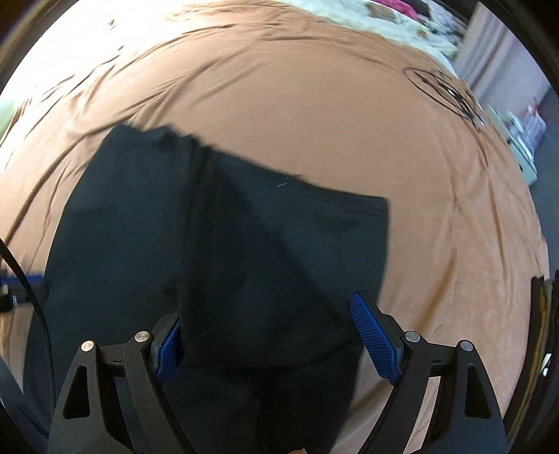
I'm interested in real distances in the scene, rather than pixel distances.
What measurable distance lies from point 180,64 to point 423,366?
0.66m

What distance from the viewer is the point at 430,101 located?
0.28 metres

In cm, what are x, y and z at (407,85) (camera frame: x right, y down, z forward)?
(25.2, -29.4, 29.2)

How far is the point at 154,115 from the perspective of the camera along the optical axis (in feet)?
0.91

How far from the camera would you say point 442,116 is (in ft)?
0.87

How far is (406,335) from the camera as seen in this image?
0.07 meters

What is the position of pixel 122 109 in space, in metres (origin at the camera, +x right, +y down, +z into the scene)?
(-0.299, -0.244, 0.288)

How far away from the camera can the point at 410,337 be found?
6.8 centimetres

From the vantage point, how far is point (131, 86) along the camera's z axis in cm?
33.3

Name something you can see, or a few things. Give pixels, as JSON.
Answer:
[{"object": "black garment", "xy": [265, 265]}]

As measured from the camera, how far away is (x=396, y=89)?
27.0cm

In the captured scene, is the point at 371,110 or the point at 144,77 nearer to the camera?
the point at 371,110

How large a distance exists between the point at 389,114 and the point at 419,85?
0.764 feet

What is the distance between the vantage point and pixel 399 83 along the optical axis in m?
0.29

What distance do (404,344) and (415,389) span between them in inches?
0.94

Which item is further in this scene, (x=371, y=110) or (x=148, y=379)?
(x=371, y=110)

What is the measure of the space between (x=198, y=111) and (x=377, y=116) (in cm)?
26.2

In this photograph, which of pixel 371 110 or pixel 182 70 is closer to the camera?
pixel 371 110
